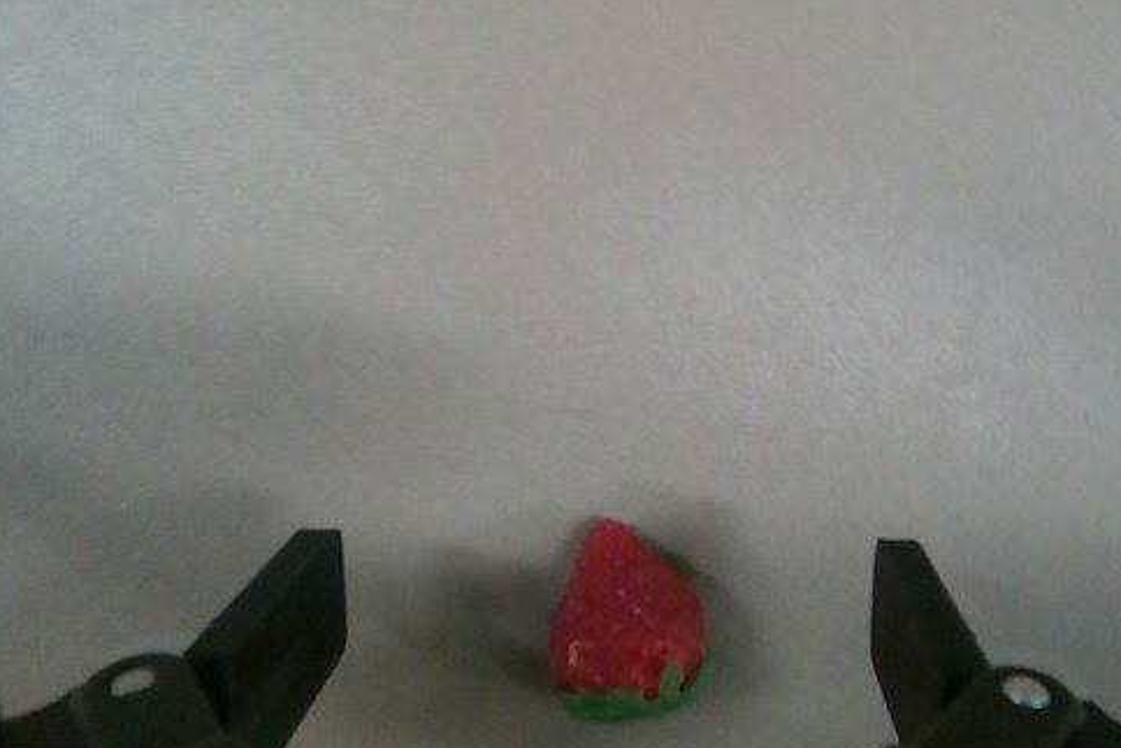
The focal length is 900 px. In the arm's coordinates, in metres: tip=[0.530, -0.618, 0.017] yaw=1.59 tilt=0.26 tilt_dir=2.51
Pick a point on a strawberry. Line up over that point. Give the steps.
Strawberry: at (630, 621)
Spot straight below the gripper: (605, 577)
Gap right in the image ≈ 0.004 m
Gap up in the image ≈ -0.007 m
Image right, in the arm's axes = (cos(yaw), sin(yaw)) = (cos(1.59), sin(1.59)) = (-0.019, 1.000)
Image up, in the arm's axes = (-sin(yaw), cos(yaw)) = (-1.000, -0.019)
Move = gap right × image right + gap up × image up = 0.004 × (-0.019, 1.000) + (-0.007) × (-1.000, -0.019) = (0.007, 0.004) m
Goal = tip + move = (0.530, -0.618) + (0.007, 0.004) = (0.537, -0.614) m
Length of the move = √(0.007² + 0.004²) = 0.008 m
Lined up before the move (within 0.02 m)? 0.008 < 0.02, so yes
